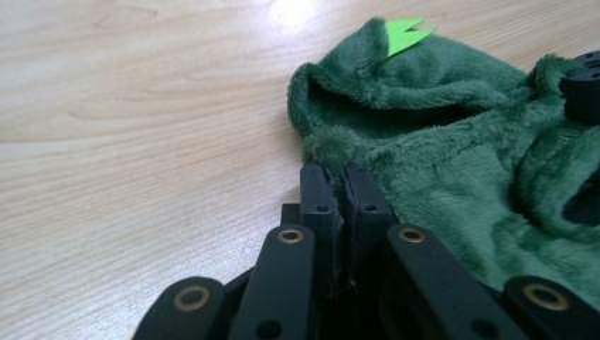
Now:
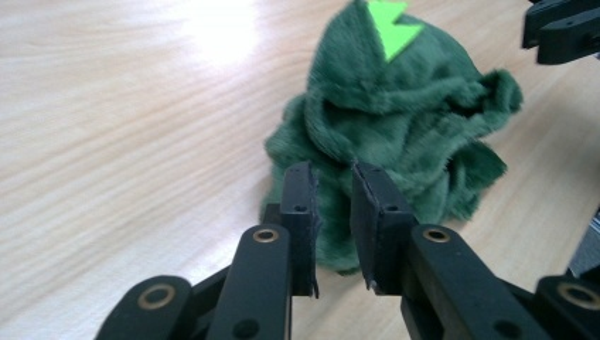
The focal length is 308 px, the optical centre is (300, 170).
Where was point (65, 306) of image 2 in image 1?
out of view
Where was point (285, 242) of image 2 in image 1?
on the gripper
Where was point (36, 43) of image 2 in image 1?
[80, 112]
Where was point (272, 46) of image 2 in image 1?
hidden
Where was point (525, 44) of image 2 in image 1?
moved
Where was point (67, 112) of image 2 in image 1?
[111, 269]
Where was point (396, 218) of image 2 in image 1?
on the gripper
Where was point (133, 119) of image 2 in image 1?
hidden
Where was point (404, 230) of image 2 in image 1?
on the gripper
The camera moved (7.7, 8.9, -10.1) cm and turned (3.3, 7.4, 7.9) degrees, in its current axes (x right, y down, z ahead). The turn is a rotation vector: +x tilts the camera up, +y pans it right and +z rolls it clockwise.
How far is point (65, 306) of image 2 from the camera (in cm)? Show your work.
Match in image 1: out of view, so can't triangulate
Depth by eye ~ 14.6 cm
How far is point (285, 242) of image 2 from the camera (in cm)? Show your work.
Match in image 1: it moves with the camera, so can't triangulate
Depth by eye ~ 6.8 cm
